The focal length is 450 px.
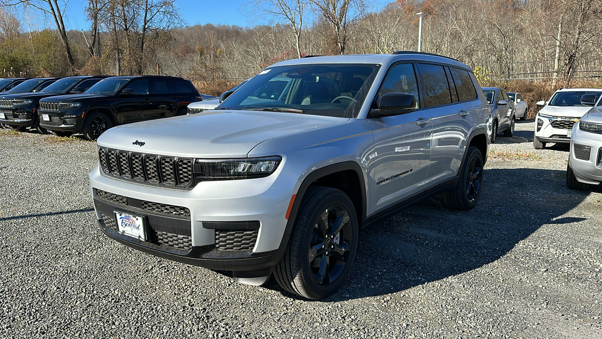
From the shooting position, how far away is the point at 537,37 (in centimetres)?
3259

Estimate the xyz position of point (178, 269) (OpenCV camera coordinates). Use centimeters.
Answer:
(-105, 85, 384)

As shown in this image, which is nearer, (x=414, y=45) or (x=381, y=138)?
(x=381, y=138)

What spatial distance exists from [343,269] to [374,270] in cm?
50

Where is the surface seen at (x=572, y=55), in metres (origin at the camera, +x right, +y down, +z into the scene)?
(14.10, -5.91, 23.31)

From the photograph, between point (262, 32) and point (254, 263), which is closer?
point (254, 263)

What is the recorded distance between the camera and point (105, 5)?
2841cm

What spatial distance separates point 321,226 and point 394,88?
5.37 feet

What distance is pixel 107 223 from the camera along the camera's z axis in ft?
11.1

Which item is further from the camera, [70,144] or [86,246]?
[70,144]

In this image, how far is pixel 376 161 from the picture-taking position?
3.71 metres

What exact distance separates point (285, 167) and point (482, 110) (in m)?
4.04

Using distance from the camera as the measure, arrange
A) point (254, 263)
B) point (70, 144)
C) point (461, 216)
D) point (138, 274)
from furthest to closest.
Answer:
point (70, 144)
point (461, 216)
point (138, 274)
point (254, 263)

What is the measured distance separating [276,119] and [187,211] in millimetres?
1105

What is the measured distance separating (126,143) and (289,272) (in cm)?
146

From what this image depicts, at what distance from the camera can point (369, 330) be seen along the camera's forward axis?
116 inches

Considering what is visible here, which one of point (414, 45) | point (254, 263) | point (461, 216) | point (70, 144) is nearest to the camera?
point (254, 263)

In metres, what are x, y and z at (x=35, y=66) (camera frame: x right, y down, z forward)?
(-22.65, -8.82, 38.34)

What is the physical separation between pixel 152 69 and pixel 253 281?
30.2 metres

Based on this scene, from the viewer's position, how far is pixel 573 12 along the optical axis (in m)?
22.5

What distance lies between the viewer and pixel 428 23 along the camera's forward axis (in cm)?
5244

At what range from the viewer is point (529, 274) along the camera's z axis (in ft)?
12.6

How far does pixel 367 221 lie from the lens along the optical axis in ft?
12.3
